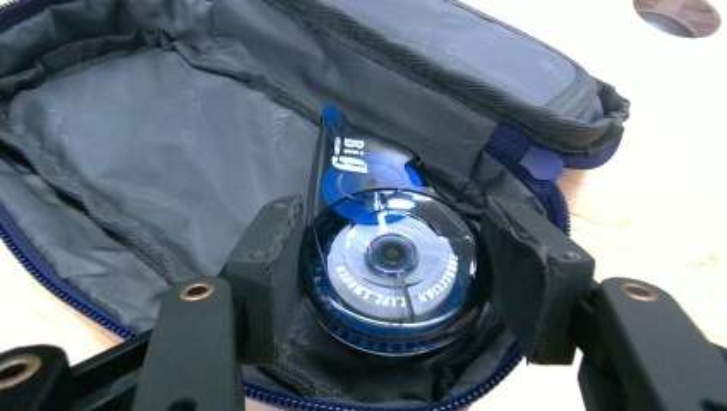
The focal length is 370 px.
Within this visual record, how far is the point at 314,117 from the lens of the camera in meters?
0.17

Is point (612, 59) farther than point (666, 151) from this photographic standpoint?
Yes

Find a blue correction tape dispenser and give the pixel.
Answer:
(390, 271)

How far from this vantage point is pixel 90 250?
0.12 metres

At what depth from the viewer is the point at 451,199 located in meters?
0.15

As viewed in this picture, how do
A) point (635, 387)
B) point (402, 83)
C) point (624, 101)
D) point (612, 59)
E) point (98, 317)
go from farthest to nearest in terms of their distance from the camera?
point (612, 59), point (624, 101), point (402, 83), point (98, 317), point (635, 387)

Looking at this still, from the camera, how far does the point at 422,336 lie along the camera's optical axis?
0.08 meters

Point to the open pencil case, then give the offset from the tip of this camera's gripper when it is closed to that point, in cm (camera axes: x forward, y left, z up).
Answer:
(172, 136), offset (5.0, 9.2, 3.7)

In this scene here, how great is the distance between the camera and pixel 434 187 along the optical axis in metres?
0.15

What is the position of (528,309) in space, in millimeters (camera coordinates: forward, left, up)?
(75, -33, -21)

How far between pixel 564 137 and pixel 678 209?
0.291 feet

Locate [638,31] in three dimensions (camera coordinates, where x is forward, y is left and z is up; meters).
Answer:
(0.217, -0.162, 0.102)

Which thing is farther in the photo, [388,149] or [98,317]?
[388,149]

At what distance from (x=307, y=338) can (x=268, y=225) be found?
3.6 cm

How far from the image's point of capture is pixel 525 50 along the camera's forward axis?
165 mm

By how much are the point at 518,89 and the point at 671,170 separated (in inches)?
3.84

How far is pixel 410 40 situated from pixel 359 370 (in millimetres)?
113

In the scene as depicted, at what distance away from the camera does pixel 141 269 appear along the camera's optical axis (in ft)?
0.41

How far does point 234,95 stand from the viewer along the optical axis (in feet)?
0.58
